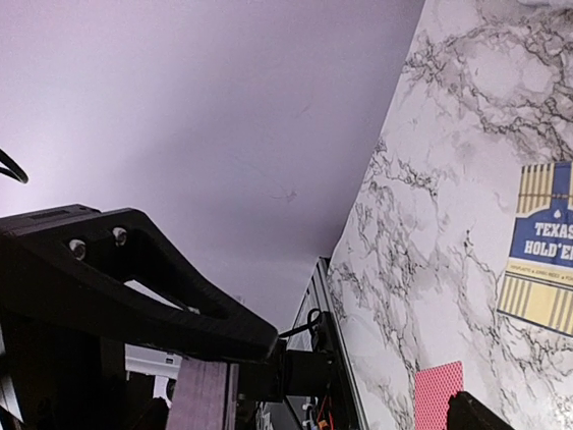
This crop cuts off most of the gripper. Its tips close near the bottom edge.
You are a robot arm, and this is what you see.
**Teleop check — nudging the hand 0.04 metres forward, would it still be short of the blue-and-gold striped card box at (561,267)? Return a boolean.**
True

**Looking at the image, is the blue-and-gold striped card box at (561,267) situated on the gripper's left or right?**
Right.

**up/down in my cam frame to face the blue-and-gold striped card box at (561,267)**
Up.

